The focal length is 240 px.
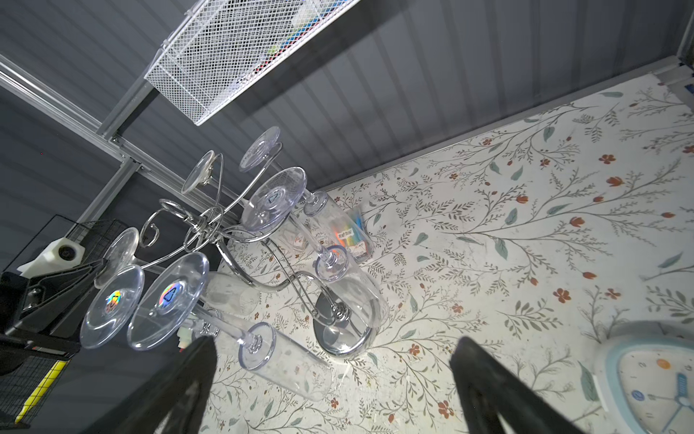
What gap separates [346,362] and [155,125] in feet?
2.430

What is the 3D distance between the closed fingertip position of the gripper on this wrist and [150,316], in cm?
16.1

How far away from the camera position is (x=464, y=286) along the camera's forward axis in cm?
38.6

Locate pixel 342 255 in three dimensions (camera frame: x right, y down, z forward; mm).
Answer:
(9, 47, 280)

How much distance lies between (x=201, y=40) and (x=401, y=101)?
0.384m

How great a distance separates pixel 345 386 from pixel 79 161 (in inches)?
34.08

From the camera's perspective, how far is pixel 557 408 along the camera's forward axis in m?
0.271

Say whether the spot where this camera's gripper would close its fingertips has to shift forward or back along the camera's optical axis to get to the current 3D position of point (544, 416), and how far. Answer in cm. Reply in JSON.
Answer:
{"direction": "back", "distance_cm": 3.3}

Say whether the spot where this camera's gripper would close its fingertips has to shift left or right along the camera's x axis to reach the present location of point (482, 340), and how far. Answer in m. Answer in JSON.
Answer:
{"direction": "right", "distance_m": 0.209}

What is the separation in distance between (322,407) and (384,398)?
0.384 ft

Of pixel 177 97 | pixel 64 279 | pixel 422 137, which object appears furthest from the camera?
pixel 422 137

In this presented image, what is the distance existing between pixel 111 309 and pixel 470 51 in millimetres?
609

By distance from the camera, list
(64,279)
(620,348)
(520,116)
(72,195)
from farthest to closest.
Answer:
1. (72,195)
2. (520,116)
3. (64,279)
4. (620,348)

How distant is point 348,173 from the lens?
72.5 centimetres

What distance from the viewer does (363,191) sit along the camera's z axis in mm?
634

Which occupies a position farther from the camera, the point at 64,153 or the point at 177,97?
the point at 64,153

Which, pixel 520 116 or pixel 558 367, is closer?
pixel 558 367

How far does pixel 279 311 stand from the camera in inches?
23.26

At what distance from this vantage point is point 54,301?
0.261 m

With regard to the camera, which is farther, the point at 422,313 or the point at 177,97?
the point at 177,97

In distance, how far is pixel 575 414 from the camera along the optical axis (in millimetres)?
262

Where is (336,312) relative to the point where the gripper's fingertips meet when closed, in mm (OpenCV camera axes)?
(6, 128, 364)

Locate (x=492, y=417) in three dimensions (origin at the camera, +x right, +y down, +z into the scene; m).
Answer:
(0.053, 0.065, 0.081)

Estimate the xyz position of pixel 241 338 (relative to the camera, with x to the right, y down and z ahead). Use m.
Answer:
(-0.090, 0.116, 0.237)

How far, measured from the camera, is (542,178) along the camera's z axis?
40.2cm

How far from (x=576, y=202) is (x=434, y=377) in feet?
1.044

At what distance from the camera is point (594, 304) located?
0.296 metres
